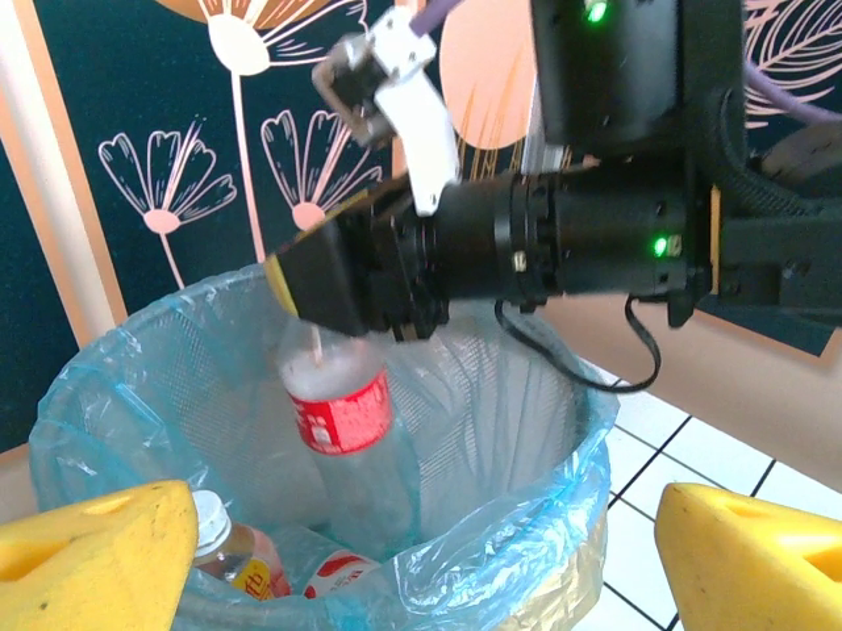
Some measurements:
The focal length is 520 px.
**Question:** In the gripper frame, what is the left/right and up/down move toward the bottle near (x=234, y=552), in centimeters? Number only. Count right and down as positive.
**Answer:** -9.7, 15.4

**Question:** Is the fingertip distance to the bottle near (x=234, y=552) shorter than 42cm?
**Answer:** yes

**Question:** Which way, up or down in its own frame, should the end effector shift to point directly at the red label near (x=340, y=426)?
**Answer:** down

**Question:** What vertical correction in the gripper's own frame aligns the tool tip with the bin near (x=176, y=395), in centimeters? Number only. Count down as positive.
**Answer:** 10.9

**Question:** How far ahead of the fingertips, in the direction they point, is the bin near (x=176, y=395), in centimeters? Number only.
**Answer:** 19.2

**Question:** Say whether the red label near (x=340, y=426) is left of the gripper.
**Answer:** yes

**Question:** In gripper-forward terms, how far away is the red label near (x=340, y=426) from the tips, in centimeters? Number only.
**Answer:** 17.3

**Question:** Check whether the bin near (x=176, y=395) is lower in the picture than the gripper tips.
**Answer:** no

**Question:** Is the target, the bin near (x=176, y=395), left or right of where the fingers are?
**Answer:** left

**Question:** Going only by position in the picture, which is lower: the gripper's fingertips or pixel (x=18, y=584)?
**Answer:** pixel (x=18, y=584)

